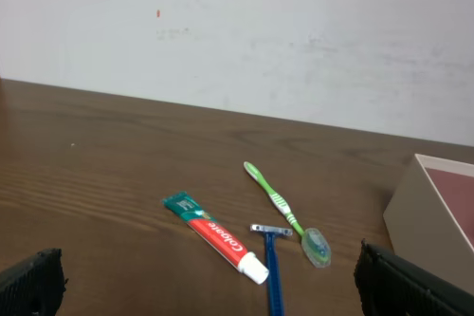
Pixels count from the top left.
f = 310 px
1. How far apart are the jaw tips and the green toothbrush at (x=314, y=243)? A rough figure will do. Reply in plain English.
0.25m in a straight line.
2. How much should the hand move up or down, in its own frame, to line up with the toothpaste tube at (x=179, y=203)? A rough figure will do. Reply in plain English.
In the end effector's frame, the vertical correction needed to align with the toothpaste tube at (x=179, y=203) is 0.13m down.
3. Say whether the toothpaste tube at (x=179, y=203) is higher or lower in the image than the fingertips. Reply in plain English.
The toothpaste tube at (x=179, y=203) is higher in the image.
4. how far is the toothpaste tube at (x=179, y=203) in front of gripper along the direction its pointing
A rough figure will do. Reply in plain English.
0.22m more.
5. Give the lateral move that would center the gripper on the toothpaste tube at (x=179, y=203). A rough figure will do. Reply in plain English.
0.03m left or so.
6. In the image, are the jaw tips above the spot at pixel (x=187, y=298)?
Yes.
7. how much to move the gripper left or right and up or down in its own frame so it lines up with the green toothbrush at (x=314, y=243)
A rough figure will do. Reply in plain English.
It's 0.11m right and 0.15m down in the gripper's frame.
